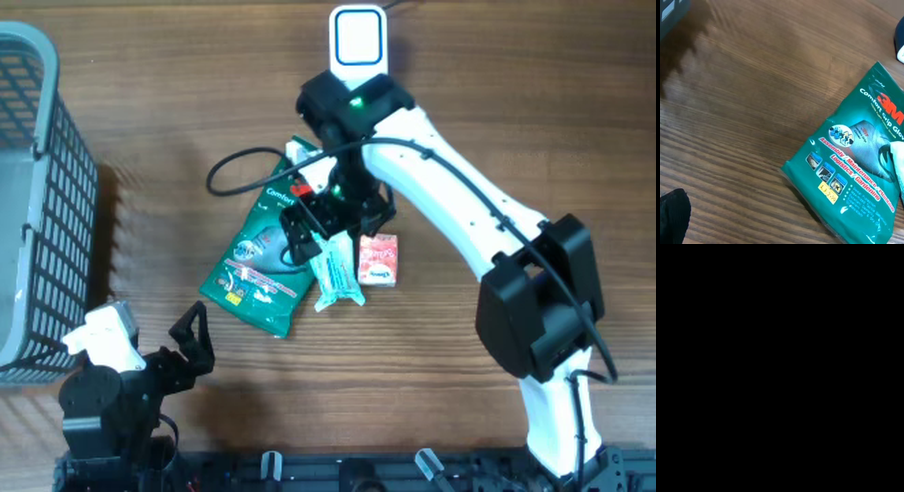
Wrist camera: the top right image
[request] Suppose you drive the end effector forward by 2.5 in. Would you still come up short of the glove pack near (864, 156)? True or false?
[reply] True.
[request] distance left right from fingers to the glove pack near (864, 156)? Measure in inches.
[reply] 2.8 to the right
